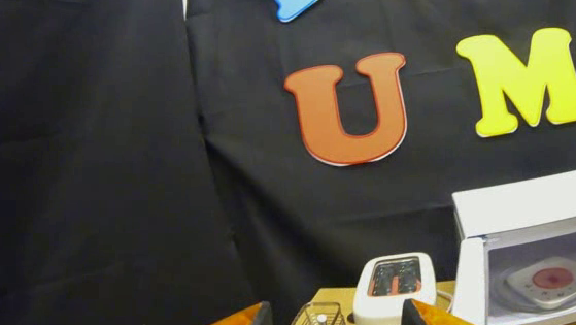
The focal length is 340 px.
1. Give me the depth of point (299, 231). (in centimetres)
~82.6 centimetres.
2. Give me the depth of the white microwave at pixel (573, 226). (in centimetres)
~29.7 centimetres.
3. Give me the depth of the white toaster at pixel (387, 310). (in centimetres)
~37.3 centimetres.
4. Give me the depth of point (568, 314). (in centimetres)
~31.8 centimetres.
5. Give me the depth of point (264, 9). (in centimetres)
~82.8 centimetres.
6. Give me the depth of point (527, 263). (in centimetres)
~48.3 centimetres.
